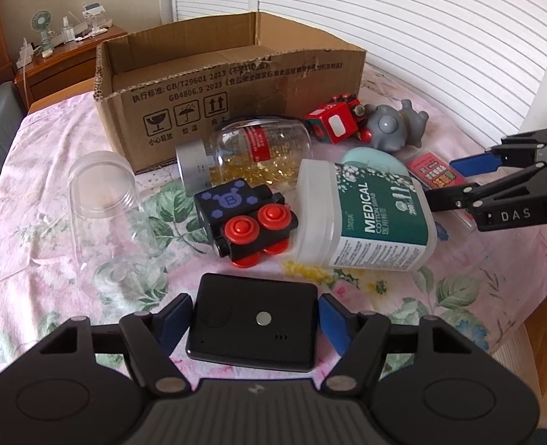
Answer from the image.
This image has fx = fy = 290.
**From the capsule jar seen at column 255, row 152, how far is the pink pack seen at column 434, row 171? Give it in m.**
0.166 m.

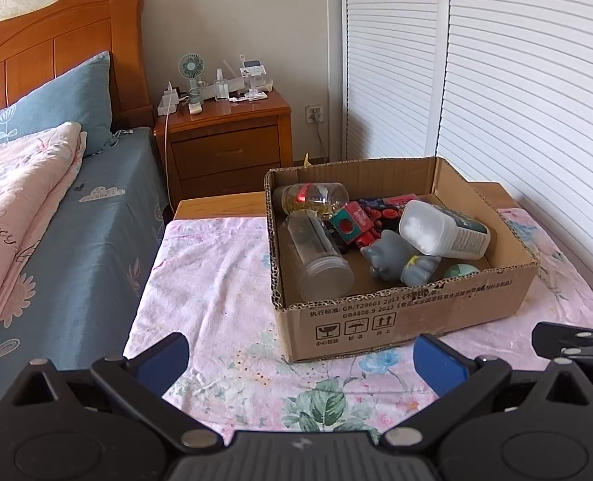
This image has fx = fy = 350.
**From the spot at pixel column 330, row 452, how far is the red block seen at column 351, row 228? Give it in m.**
0.334 m.

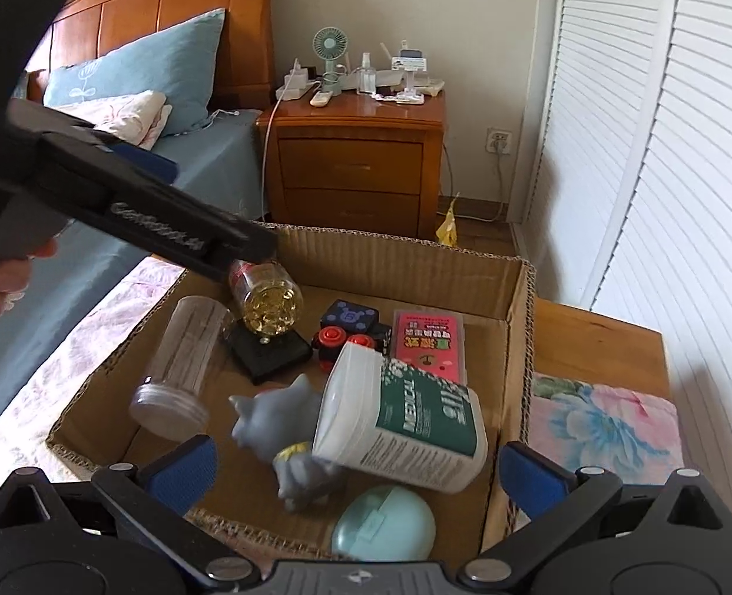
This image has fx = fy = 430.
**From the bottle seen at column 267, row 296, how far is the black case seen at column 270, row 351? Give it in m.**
0.042 m.

